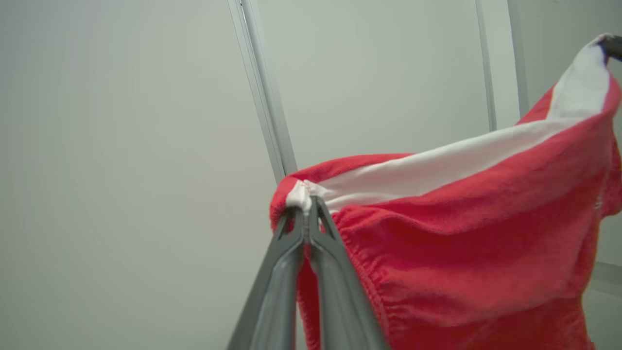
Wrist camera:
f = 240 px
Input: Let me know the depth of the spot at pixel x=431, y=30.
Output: 87.9 cm.
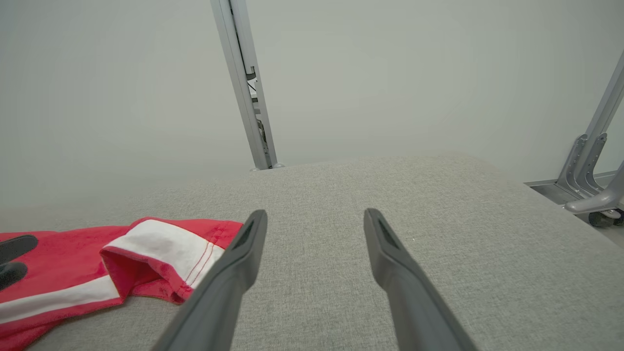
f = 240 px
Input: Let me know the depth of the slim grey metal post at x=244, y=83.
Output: 59.5 cm.
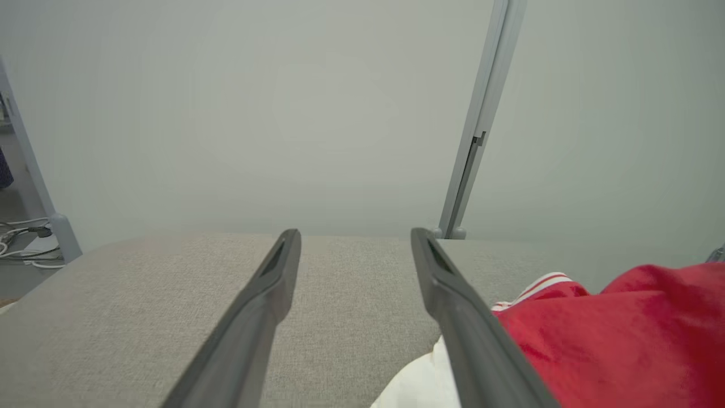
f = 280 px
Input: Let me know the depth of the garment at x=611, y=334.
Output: 19.5 cm.
